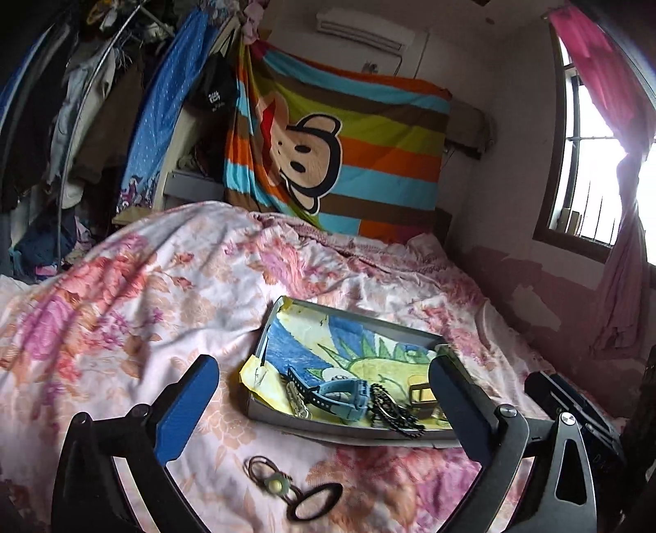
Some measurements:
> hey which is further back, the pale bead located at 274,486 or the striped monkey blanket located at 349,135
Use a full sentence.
Out of the pale bead located at 274,486 and the striped monkey blanket located at 349,135, the one further from the camera is the striped monkey blanket.
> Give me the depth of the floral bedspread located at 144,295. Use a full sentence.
The camera sees the floral bedspread located at 144,295 at a depth of 29.2 cm.
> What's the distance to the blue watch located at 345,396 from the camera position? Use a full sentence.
The range from the camera to the blue watch located at 345,396 is 29.6 cm.
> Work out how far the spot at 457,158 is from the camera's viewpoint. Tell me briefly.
The spot at 457,158 is at a depth of 162.8 cm.
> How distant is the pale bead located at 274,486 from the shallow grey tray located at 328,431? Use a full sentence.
The distance separating the shallow grey tray located at 328,431 and the pale bead located at 274,486 is roughly 9.0 cm.
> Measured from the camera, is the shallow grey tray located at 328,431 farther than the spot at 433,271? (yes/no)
No.
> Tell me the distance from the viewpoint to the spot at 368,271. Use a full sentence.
The spot at 368,271 has a depth from the camera of 105.7 cm.
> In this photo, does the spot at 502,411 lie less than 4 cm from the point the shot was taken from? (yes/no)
No.
